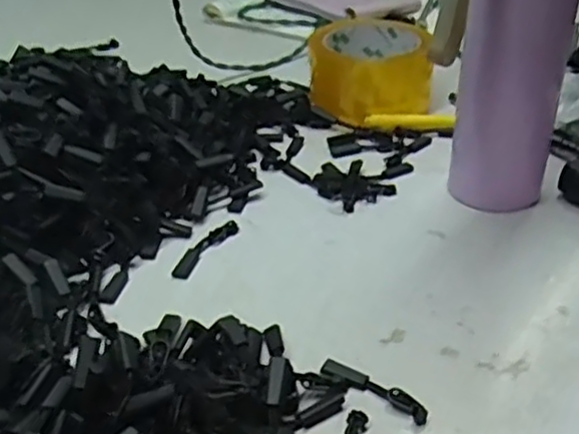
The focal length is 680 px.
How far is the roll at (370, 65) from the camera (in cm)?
57.5
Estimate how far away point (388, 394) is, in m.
0.328
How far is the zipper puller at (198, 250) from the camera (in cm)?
42.0
